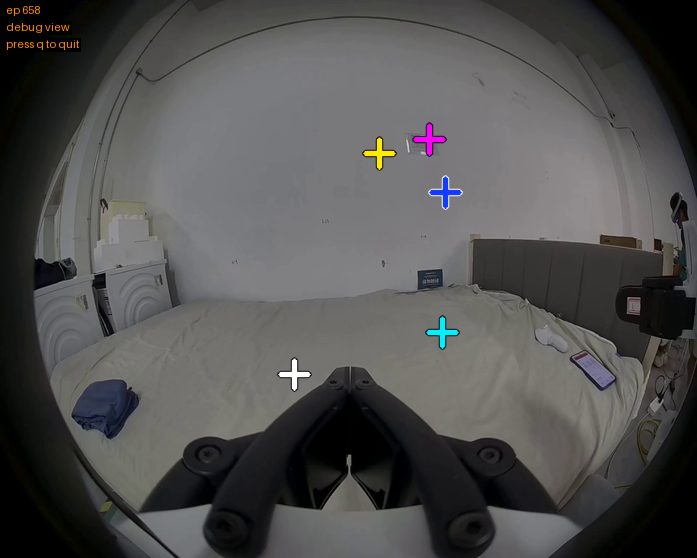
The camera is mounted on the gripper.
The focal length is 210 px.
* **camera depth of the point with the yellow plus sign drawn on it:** 113.3 cm.
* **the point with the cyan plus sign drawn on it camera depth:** 61.7 cm.
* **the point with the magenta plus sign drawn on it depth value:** 110.7 cm.
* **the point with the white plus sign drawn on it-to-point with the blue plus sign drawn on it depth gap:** 70.7 cm.
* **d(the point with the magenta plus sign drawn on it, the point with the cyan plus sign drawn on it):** 123.9 cm.
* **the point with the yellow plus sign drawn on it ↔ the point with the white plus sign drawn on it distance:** 126.8 cm.
